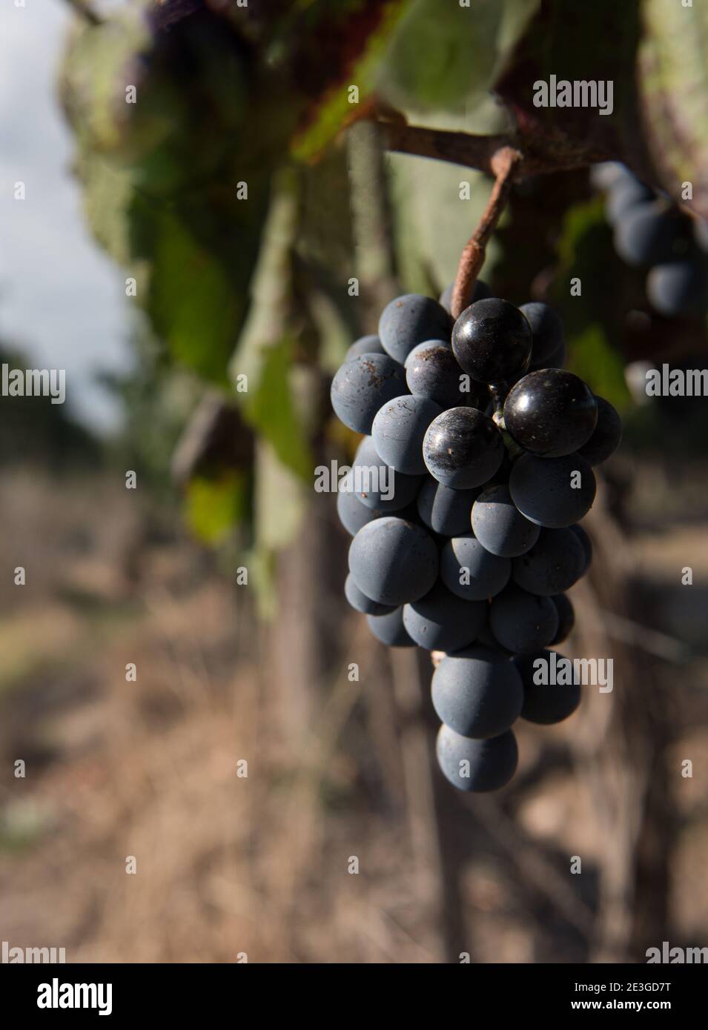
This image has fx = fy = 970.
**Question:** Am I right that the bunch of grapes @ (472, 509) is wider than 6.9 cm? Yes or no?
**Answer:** no

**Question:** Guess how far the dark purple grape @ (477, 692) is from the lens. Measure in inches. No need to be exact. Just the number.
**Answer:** 7

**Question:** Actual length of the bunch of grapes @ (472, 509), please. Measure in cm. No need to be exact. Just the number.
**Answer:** 9

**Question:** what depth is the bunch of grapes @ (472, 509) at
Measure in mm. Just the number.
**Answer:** 170

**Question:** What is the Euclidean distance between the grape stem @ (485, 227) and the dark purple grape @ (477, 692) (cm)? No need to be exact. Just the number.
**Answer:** 8

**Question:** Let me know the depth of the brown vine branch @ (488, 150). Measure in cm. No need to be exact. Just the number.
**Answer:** 18

